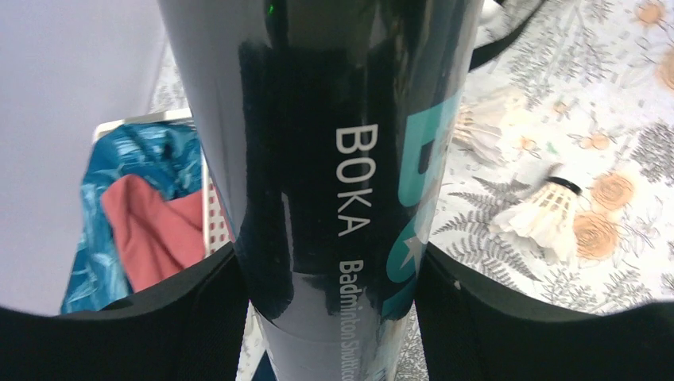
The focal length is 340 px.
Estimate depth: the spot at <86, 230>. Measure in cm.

approximately 40.0 cm

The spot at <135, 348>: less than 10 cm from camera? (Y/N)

Y

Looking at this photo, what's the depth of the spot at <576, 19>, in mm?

approximately 289 mm

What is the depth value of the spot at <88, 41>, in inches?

approximately 17.7 in

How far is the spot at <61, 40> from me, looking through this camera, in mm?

approximately 426 mm

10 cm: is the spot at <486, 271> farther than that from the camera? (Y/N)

Y

